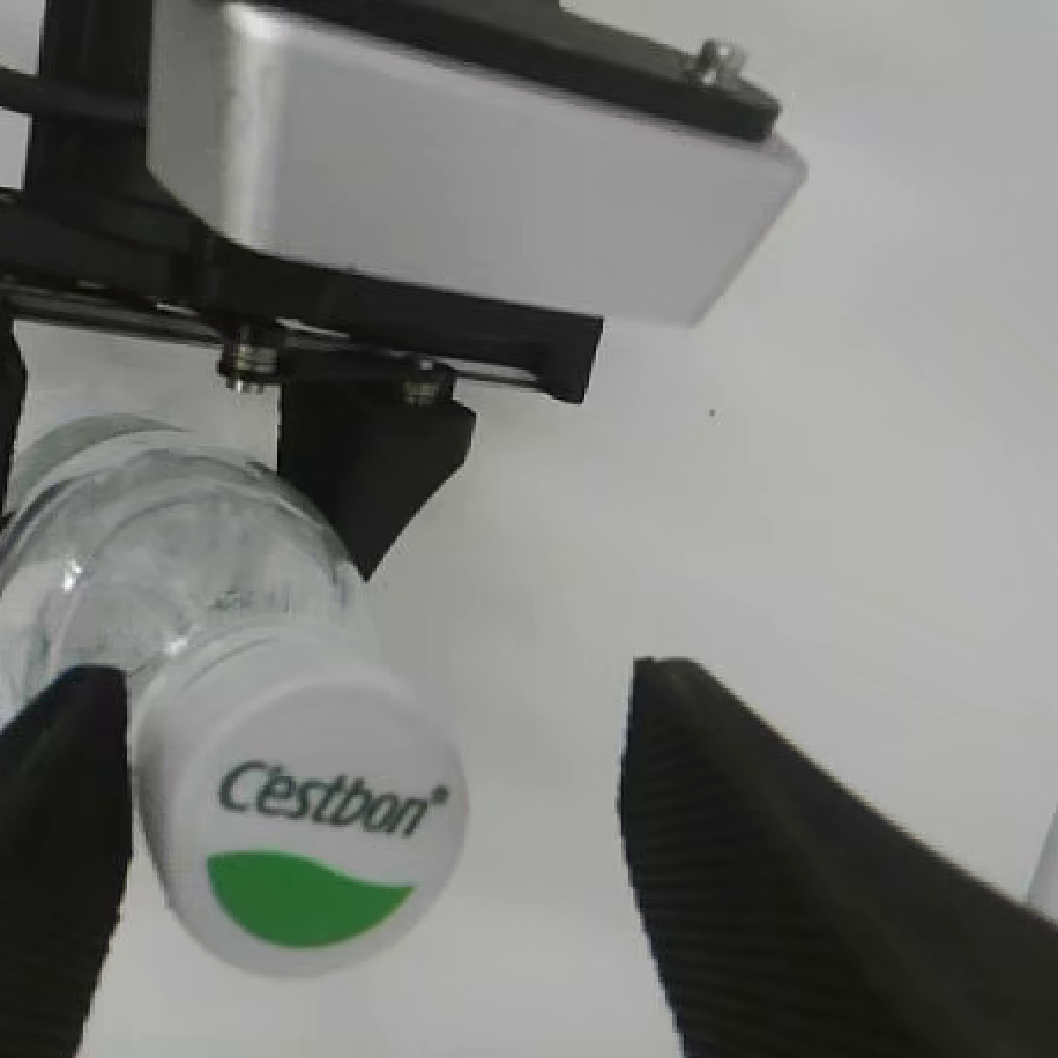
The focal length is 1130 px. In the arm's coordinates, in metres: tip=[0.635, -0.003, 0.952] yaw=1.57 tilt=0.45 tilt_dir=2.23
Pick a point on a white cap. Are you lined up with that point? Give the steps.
White cap: pixel (301, 786)
Where the gripper would land: (340, 710)
Error right in the picture ~ -0.005 m
Error up in the picture ~ -0.008 m
Picture right, in the arm's axes = (cos(yaw), sin(yaw)) = (cos(1.57), sin(1.57)) = (0.001, 1.000)
Picture up, in the arm's axes = (-sin(yaw), cos(yaw)) = (-1.000, 0.001)
Move = error right * picture right + error up * picture up = -0.005 * (0.001, 1.000) + (-0.008) * (-1.000, 0.001) = (0.008, -0.005) m
Target = tip + move = (0.635, -0.003) + (0.008, -0.005) = (0.643, -0.008) m
Distance to move = sqrt(0.008**2 + (-0.005)**2) = 0.009 m
Lined up (within 0.02 m)? 0.009 < 0.02, so yes
